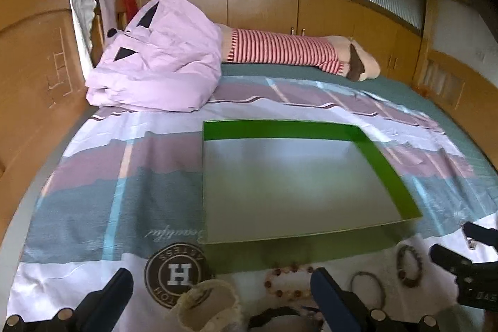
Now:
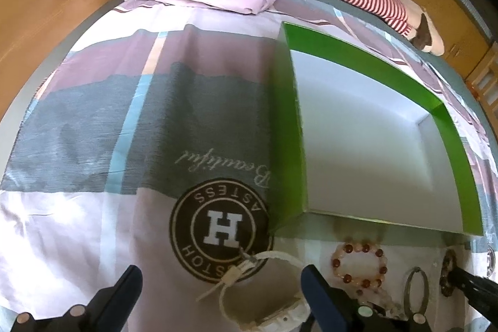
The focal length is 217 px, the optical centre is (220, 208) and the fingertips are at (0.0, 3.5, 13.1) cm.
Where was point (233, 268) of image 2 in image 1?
[183, 294]
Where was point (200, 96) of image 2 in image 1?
[158, 189]
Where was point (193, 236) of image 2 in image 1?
[160, 281]
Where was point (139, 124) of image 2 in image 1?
[120, 215]
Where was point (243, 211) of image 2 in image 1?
[191, 261]
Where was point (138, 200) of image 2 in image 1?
[123, 262]
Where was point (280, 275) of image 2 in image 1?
[224, 300]
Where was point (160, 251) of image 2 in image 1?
[139, 291]
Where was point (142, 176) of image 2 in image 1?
[124, 247]
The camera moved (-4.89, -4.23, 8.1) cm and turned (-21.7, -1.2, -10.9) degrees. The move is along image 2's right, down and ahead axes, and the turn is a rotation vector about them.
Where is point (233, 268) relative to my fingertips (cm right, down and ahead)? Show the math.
Same point in image 1: (183, 294)
Lens distortion: small
Corrected for the turn = (183, 294) rotated by (21.7, 1.2, 10.9) degrees = (183, 201)
Shift in y = 201 - 268 = -67 px
Pixels from centre = 201 - 208 = -7 px
Depth = (focal length * move down - pixels from centre * move ahead) / shift = (217 * (-4.23) - (-7) * 8.1) / (-67) = (-917.91 - (-56.7)) / (-67) = -861.21 / (-67) = 12.9 cm
Right of the camera = (x - centre x) * depth / focal length = (233 - 220) * 12.9 / 217 = 0.8 cm
Down from the camera = (y - centre y) * depth / focal length = (268 - 208) * 12.9 / 217 = 3.6 cm
Offset = (right, down, depth) - fingertips = (0.8, 3.6, 12.9) - (0.0, 3.5, 13.1) = (0.8, 0.1, -0.2) cm
Between the fingers? yes
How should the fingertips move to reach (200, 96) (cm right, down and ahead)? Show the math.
Same point in image 1: (158, 189)
Lens distortion: large, but it mostly cancels out here
Corrected for the turn = (158, 189) rotated by (21.7, 1.2, 10.9) degrees = (169, 87)
Shift in x = 169 - 200 = -31 px
Pixels from centre = 169 - 220 = -51 px
Depth = (focal length * move right - pixels from centre * move ahead) / shift = (217 * (-4.89) - (-51) * 8.1) / (-31) = (-1061.13 - (-413.1)) / (-31) = -648.03 / (-31) = 20.9 cm
Right of the camera: about -2.2 cm
Down from the camera: about -11.9 cm
Offset = (right, down, depth) - fingertips = (-2.2, -11.9, 20.9) - (0.0, 3.5, 13.1) = (-2.2, -15.4, 7.8) cm
Between the fingers? no
